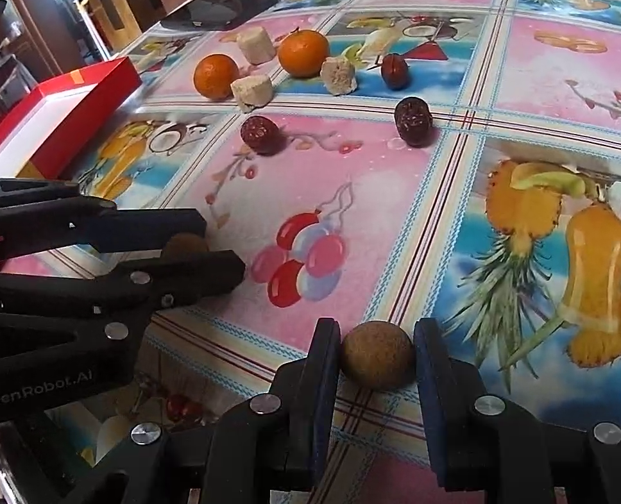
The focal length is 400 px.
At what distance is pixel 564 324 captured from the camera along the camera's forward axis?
11.2 cm

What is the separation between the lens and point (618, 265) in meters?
0.115

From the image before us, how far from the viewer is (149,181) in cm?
23.4

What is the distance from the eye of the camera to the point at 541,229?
0.443ft

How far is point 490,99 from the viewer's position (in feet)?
0.613

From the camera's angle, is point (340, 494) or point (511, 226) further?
point (511, 226)

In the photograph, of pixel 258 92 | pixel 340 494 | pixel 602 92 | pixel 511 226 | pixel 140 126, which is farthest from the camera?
pixel 140 126

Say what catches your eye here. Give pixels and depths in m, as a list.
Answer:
- lighter round brown fruit (377, 355): 0.109 m

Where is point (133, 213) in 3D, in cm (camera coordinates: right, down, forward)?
(-7.7, -1.5, 15.8)

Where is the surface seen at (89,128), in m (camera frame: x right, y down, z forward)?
(-0.186, -0.096, 0.277)

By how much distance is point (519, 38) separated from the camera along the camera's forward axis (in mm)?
216

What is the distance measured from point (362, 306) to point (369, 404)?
0.037 metres

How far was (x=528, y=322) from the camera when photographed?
11.7 cm

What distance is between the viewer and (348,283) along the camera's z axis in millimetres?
149

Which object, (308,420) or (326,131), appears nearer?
(308,420)

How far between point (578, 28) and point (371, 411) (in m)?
0.294

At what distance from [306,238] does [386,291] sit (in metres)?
0.044
